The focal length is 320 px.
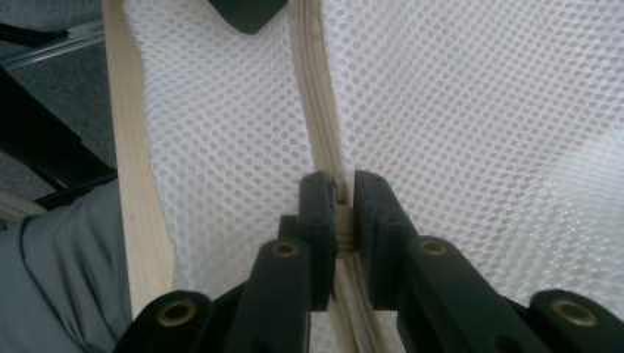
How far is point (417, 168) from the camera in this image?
114mm

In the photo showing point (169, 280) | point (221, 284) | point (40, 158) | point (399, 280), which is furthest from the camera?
point (40, 158)

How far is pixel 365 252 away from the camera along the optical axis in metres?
0.080

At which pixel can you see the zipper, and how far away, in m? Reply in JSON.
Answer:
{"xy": [312, 94], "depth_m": 0.110}

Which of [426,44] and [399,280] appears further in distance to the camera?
[426,44]

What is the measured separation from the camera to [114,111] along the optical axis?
17.7cm

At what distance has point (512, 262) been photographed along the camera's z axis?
103 millimetres

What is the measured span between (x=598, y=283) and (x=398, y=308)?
7.4 centimetres

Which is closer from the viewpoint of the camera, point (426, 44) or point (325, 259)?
point (325, 259)

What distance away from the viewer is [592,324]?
0.167 feet

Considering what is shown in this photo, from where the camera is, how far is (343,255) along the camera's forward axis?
92 millimetres

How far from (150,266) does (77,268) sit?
96 mm

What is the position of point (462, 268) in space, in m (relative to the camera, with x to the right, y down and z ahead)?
(0.029, 0.018, 0.061)

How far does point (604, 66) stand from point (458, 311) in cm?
15.9

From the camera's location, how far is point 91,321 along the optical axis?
0.192m

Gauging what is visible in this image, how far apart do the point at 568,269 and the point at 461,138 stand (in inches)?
2.15

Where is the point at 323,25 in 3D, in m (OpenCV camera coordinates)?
(0.004, -0.051, 0.108)

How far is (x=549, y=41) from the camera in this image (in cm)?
14.9
